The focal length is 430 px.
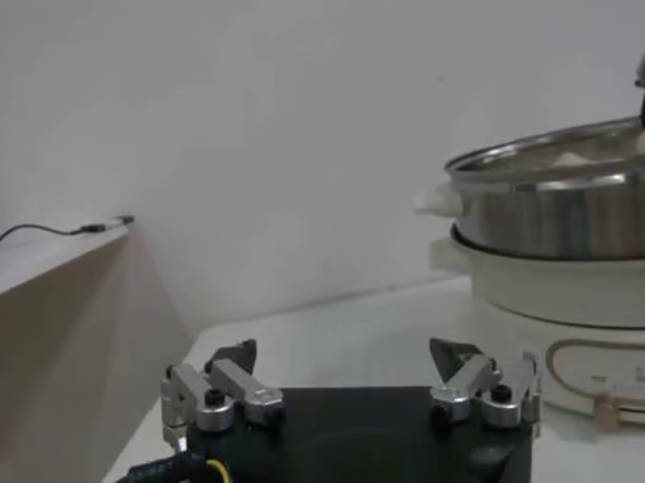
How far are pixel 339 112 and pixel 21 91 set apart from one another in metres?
0.51

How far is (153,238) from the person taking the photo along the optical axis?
2.424ft

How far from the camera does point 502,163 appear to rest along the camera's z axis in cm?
51.7

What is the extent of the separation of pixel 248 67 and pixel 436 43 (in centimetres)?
28.7

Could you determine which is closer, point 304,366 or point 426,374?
point 426,374

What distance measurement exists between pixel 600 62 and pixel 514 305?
486 millimetres

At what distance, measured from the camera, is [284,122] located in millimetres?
684

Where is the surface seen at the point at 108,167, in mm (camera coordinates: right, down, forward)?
(-355, -123, 713)

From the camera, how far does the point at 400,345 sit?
55.2 centimetres

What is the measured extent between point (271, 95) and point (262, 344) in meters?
0.38

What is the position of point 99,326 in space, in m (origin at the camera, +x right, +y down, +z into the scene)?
(-0.408, 0.155, 0.783)

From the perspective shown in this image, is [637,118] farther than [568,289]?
Yes

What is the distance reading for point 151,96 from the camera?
683 mm

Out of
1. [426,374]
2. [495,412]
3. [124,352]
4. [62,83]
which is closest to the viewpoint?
[495,412]

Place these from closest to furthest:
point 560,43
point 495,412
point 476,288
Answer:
point 495,412, point 476,288, point 560,43

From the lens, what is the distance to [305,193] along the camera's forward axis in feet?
2.33

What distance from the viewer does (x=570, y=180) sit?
0.30m

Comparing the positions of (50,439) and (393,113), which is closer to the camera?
(393,113)

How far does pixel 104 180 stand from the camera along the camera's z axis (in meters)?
0.72

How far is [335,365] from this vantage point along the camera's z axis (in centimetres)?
53.9

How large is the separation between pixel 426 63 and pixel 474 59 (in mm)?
73

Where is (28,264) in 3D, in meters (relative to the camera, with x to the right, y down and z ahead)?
(-0.355, 0.028, 0.515)

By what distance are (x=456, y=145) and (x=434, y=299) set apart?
0.24 meters
